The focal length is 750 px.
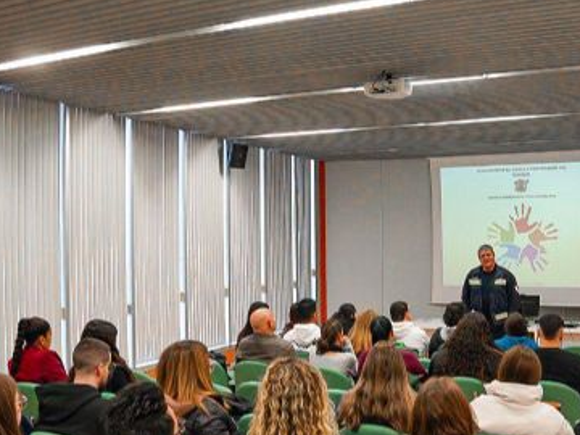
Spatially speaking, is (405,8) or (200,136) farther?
(200,136)

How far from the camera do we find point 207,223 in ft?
34.6

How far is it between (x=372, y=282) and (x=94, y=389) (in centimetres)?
1055

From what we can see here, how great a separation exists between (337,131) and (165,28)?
5.27 m

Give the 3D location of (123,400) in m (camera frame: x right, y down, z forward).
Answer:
(-0.45, 0.50, 2.05)

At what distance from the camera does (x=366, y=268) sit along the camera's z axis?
1380 centimetres

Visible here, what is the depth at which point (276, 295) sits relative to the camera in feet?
40.9

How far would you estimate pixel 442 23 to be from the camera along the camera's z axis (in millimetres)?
5098

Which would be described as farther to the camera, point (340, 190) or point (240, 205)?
point (340, 190)

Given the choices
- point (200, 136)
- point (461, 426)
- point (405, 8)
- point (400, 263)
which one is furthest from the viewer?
point (400, 263)

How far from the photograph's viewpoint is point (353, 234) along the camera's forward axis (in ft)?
45.8

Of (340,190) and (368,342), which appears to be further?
(340,190)

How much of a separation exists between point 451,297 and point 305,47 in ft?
25.5

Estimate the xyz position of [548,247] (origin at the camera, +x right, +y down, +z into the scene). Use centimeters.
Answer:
(407, 47, 1159)

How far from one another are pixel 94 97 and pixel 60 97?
13.1 inches

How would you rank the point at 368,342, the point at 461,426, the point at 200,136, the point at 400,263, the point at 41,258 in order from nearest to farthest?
the point at 461,426 < the point at 368,342 < the point at 41,258 < the point at 200,136 < the point at 400,263

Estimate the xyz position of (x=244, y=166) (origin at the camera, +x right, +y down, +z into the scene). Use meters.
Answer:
(-0.68, -0.75, 11.20)

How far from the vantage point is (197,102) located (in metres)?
8.02

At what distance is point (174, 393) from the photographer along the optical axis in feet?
11.1

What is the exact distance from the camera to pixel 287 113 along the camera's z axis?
8740mm

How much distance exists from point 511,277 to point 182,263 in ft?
14.0

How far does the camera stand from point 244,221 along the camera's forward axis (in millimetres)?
11495

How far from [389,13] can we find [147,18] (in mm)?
1574
